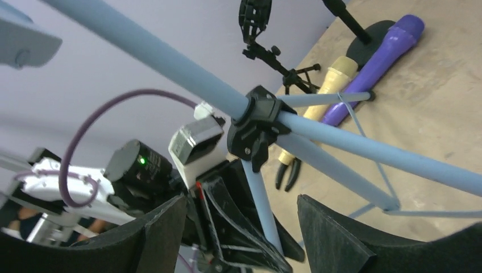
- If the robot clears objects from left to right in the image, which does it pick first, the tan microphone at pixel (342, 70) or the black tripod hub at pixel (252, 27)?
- the black tripod hub
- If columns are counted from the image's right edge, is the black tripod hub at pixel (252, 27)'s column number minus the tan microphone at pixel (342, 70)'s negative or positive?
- positive
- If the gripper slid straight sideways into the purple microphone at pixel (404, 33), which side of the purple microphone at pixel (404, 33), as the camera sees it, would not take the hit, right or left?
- right
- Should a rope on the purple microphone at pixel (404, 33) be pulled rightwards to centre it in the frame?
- no
